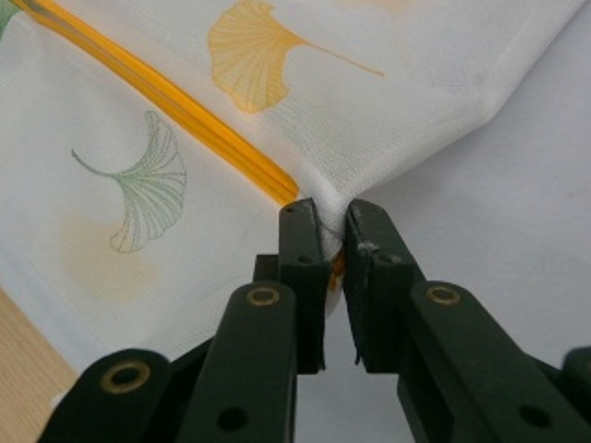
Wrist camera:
the zipper seen at (194, 115) z-depth (cm):
16.0
pixel (34, 279) z-depth (cm):
18.1
pixel (181, 275) z-depth (cm):
16.2
pixel (584, 23) z-depth (cm):
14.8
pixel (301, 240) z-depth (cm):
8.4
pixel (172, 351) z-depth (cm):
15.4
